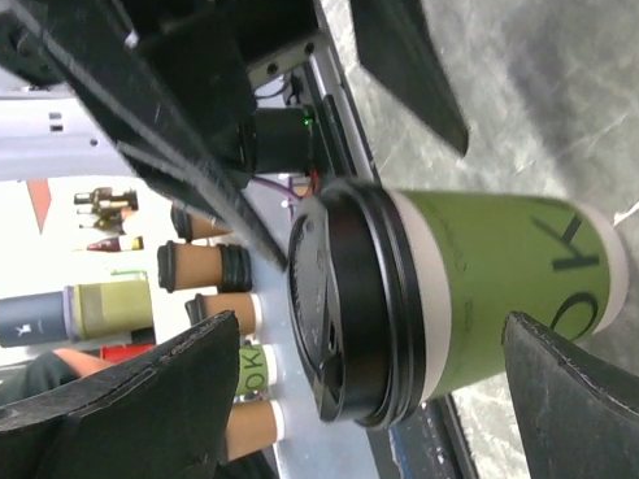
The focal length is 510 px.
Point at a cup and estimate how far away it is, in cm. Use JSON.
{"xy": [408, 281], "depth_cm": 15.1}
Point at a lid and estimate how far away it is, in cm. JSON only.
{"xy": [352, 283], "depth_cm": 15.0}
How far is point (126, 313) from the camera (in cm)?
229.8
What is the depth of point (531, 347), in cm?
12.3
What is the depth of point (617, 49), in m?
0.198
